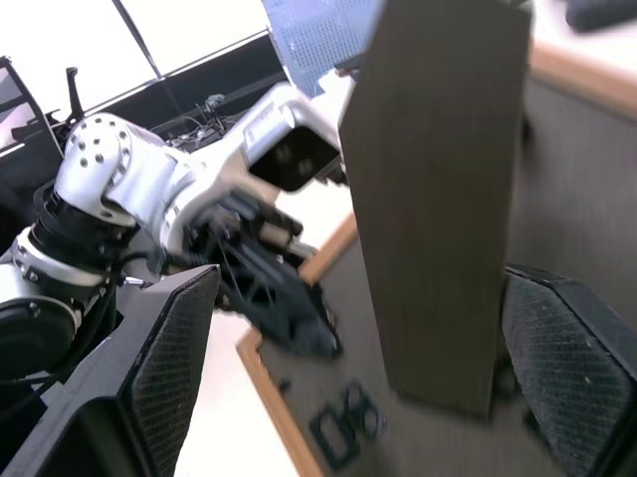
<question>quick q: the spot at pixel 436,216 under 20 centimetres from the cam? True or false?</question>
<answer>true</answer>
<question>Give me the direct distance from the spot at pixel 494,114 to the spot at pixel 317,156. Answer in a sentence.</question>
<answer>distance from the spot at pixel 494,114 to the spot at pixel 317,156 is roughly 13.9 centimetres</answer>
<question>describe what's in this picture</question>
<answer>A tilted wrist-camera view shows two dark ribbed gripper fingers around a tall brown box-like object on a grey surface with wood-coloured edging, with a white and black robot arm on the left.</answer>
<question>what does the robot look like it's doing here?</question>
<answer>Grasping or handling a brown box-like object</answer>
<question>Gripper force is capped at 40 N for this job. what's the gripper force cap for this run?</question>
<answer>The gripper force is capped at 40 N.</answer>
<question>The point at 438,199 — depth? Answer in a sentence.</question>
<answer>Looking through the camera, the point at 438,199 is about 9.5 centimetres away.</answer>
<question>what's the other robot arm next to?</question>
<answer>It's next to a tall, dark brown box-like object.</answer>
